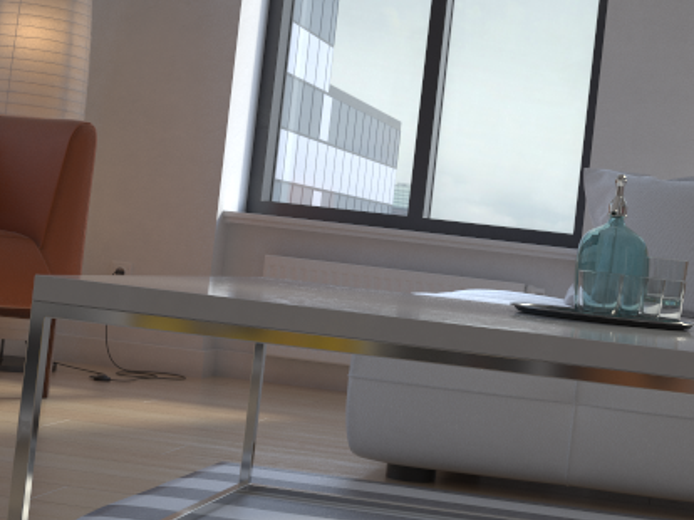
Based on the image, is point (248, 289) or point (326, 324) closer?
point (326, 324)

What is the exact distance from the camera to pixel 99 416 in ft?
13.3

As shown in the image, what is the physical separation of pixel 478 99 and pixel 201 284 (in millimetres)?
3519

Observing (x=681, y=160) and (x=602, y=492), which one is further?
(x=681, y=160)

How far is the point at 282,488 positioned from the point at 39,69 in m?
2.36

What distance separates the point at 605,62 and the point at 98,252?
194 cm

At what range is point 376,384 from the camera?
3357mm

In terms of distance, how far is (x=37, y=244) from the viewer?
4.25 metres

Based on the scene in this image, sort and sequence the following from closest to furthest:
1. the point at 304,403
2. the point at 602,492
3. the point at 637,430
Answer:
1. the point at 637,430
2. the point at 602,492
3. the point at 304,403

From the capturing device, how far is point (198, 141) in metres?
5.39

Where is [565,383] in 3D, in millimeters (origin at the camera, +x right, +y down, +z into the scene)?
(484, 273, 3267)

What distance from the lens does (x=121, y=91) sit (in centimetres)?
545

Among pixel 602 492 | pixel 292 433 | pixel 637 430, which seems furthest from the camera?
pixel 292 433

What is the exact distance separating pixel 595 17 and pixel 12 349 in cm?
246

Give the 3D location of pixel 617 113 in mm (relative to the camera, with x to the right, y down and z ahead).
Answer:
(934, -507, 5066)

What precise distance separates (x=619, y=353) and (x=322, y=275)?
11.6 ft

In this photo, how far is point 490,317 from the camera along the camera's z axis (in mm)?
2156

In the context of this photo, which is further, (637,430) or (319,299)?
(637,430)

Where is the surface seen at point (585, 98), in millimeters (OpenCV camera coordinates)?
(901, -611, 5550)

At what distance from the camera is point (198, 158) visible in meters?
5.39

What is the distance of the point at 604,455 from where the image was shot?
325cm

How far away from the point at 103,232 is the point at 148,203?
0.64ft

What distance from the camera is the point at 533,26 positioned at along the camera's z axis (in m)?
5.60
